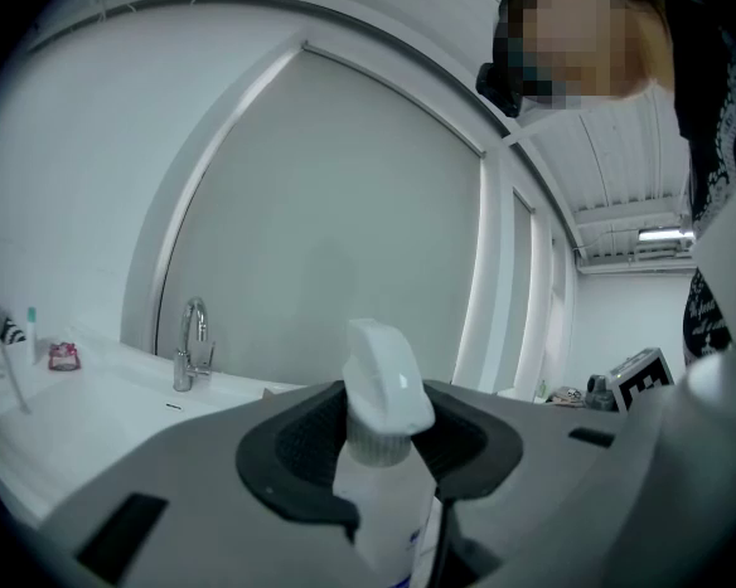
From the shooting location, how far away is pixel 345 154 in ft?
2.61

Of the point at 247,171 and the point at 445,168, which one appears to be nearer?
the point at 247,171

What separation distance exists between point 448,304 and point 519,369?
4.524 ft

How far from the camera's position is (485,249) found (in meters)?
1.15

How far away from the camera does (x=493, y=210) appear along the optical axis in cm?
114.4

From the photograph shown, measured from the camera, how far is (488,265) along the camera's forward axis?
1120 mm

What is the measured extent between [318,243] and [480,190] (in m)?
1.33

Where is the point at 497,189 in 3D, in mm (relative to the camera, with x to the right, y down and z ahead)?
(954, -787, 1133)

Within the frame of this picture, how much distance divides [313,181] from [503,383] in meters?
2.15

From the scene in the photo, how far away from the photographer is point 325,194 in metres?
0.77

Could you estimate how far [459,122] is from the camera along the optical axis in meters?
1.06

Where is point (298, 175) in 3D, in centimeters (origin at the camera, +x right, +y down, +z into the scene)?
(-30.4, -50.5, 71.6)

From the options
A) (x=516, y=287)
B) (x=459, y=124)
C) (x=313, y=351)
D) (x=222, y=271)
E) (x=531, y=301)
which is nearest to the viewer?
(x=222, y=271)

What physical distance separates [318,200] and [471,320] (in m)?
1.13

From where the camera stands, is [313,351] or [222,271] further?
[313,351]

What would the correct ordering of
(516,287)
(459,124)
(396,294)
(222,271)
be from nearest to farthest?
(222,271)
(396,294)
(459,124)
(516,287)

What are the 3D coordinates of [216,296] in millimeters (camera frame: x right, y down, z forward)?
(-568, 10, 614)

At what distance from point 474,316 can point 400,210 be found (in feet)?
2.68

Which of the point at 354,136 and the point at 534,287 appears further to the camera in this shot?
the point at 534,287

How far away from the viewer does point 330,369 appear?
80.8 cm

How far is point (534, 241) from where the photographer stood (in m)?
1.67

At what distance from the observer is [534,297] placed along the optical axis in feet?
5.22

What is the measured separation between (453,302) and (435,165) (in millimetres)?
891
